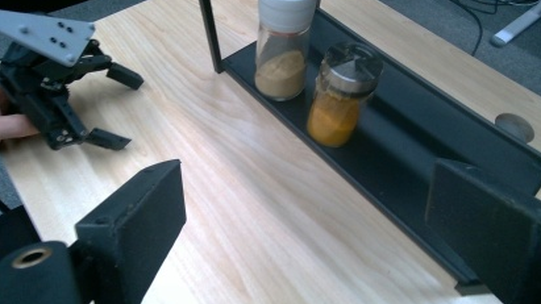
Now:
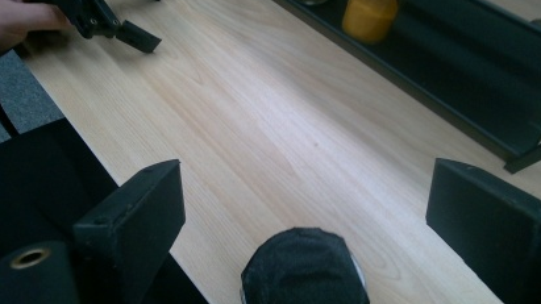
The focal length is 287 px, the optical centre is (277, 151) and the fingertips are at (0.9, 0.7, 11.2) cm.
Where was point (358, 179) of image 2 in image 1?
[307, 299]
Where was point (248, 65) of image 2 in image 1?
[213, 164]
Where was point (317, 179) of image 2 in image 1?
[267, 298]
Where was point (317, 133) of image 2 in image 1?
[273, 244]
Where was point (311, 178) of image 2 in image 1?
[260, 296]
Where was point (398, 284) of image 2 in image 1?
out of view
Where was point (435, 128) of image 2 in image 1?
[390, 240]
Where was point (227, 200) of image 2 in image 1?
out of view
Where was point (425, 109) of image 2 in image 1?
[383, 218]
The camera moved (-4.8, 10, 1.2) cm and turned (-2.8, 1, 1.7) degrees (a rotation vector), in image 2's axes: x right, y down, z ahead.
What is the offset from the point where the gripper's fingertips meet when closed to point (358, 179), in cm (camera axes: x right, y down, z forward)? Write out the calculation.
In image 1: (307, 299)
Lens distortion: small
Corrected for the turn = (307, 299) rotated by (2.8, -1, -1.7) degrees = (305, 281)
Disparity in y = 281 - 179 = 102 px
Pixels from centre = 281 - 151 = 130 px
Depth = (focal length * move down - pixels from centre * move ahead) / disparity = (287 * 10 - 130 * 1.2) / 102 = (2870 - 156) / 102 = 2714 / 102 = 26.6 cm
Right of the camera = (x - centre x) * depth / focal length = (358 - 277) * 26.6 / 287 = 7.5 cm
Down from the camera = (y - centre y) * depth / focal length = (179 - 151) * 26.6 / 287 = 2.6 cm
Offset = (right, down, depth) - fingertips = (7.5, 2.6, 26.6) - (0.9, 0.7, 11.2) = (6.6, 1.9, 15.4) cm
Between the fingers? no
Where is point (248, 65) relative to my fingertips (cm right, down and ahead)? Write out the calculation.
In image 1: (213, 164)
Lens distortion: small
Corrected for the turn = (213, 164) rotated by (2.8, -1, -1.7) degrees = (208, 152)
Disparity in y = 152 - 65 = 87 px
Pixels from centre = 152 - 151 = 1 px
Depth = (focal length * move down - pixels from centre * move ahead) / disparity = (287 * 10 - 1 * 1.2) / 87 = (2870 - 1.2) / 87 = 2868.8 / 87 = 33.0 cm
Right of the camera = (x - centre x) * depth / focal length = (248 - 277) * 33.0 / 287 = -3.3 cm
Down from the camera = (y - centre y) * depth / focal length = (65 - 151) * 33.0 / 287 = -9.9 cm
Offset = (right, down, depth) - fingertips = (-3.3, -9.9, 33.0) - (0.9, 0.7, 11.2) = (-4.2, -10.6, 21.8) cm
Between the fingers? no
